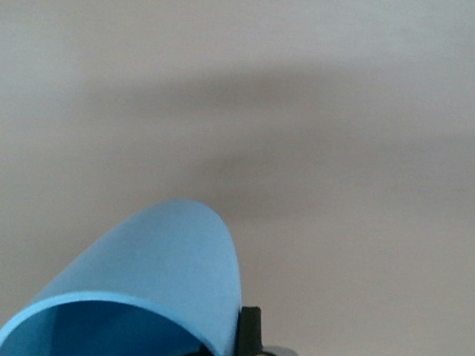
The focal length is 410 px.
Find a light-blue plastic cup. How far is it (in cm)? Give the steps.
Location: (150, 294)
Edges: (25, 307), (237, 315)
Span in pixels = sqrt((237 - 25)**2 + (315 - 307)**2) = 212 px
Physical span ~ 6.6 cm
Depth = focal length * physical span / span in pixels = 410 * 6.6 / 212 = 12.8 cm
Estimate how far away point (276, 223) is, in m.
0.385
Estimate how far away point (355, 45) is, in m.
0.326
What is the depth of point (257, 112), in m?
0.354
